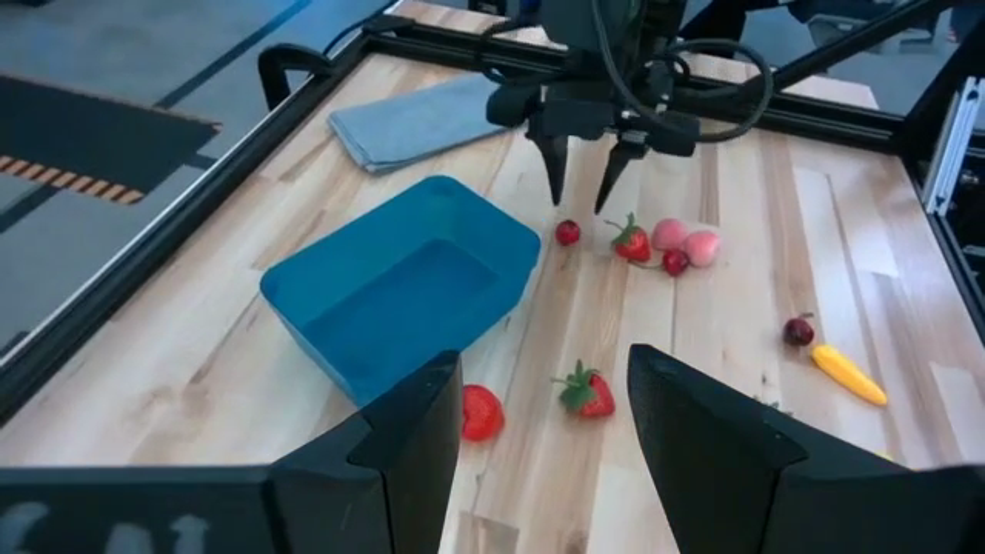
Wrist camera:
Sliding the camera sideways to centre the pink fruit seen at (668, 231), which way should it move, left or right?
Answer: Right.
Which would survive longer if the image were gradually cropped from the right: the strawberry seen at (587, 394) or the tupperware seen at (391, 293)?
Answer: The tupperware.
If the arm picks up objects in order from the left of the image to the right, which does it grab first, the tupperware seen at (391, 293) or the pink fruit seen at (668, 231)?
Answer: The tupperware.
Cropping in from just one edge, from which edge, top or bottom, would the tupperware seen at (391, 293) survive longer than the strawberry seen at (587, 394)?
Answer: Bottom.
